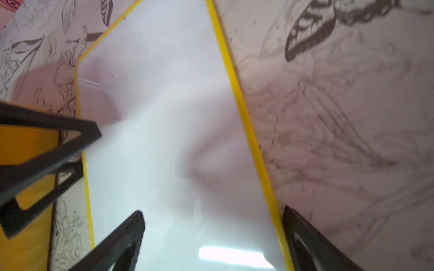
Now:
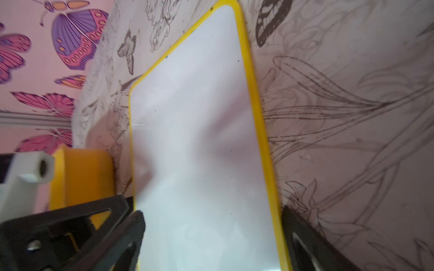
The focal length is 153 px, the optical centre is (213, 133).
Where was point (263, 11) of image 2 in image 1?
[300, 23]
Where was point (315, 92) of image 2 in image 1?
[333, 131]
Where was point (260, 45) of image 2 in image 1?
[288, 60]
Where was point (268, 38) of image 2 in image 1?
[298, 55]
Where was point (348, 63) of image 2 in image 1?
[371, 114]
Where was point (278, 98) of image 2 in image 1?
[294, 124]
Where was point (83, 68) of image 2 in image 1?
out of view
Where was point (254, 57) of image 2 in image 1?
[277, 69]
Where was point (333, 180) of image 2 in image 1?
[328, 217]
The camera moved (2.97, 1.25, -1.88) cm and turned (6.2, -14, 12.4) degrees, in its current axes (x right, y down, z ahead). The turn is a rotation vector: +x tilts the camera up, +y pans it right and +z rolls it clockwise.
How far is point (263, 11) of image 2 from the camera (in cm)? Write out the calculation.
Match in image 1: (300, 23)
Lens distortion: small, but non-square pixels can throw off triangulation
Depth ≈ 11.2 cm
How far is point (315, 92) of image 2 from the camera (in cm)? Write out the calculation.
Match in image 1: (333, 131)
Lens distortion: small
With the camera's turn undone = (333, 131) rotated by (-6.2, 14, -12.4) degrees = (406, 112)
Parallax in x = 406 − 315 = 91 px
Pixels from centre = 406 − 213 = 193 px
Depth = (focal length × move right − pixels from centre × move ahead) / parallax = (153 × 2.97 − 193 × (-1.88)) / 91 = (454.41 − (-362.84)) / 91 = 817.25 / 91 = 9.0 cm
